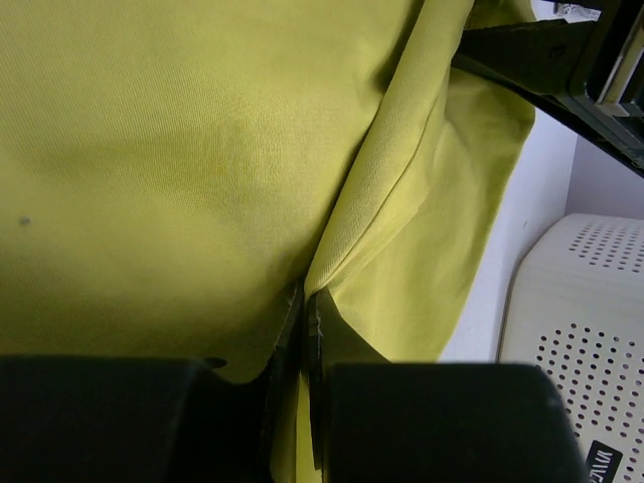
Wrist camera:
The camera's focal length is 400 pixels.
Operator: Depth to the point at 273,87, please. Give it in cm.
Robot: Around 11 centimetres
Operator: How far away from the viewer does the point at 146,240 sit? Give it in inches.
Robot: Around 4 inches
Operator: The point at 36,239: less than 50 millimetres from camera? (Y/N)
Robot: N
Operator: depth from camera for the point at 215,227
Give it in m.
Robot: Around 0.11 metres
